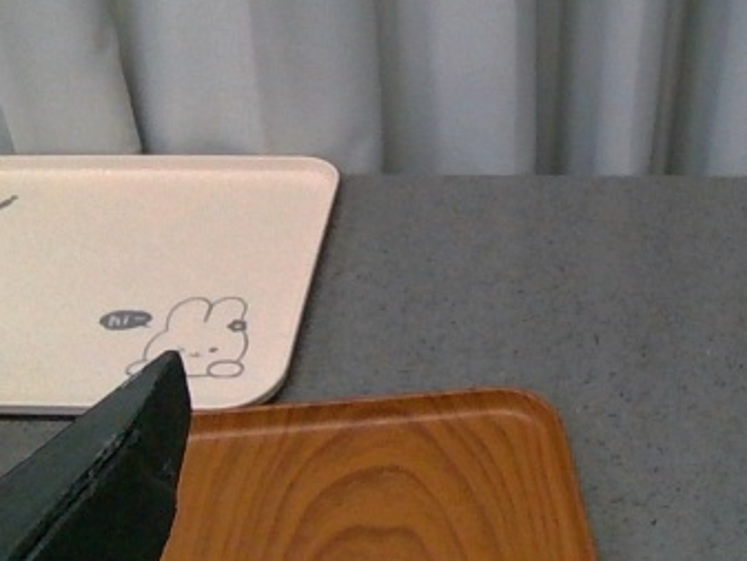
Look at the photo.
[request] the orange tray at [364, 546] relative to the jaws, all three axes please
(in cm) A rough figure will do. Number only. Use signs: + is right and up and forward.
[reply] (-5, -28, 19)
